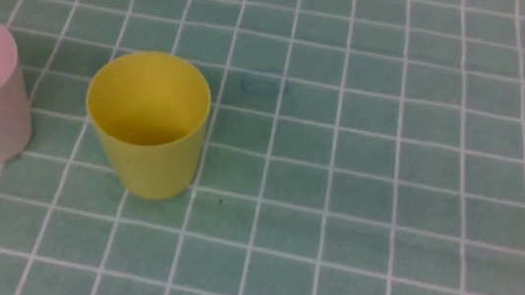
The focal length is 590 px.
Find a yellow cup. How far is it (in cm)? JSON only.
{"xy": [148, 98], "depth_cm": 42.1}
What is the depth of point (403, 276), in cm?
41.3
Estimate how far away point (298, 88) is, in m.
0.495
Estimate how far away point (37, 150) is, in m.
0.450
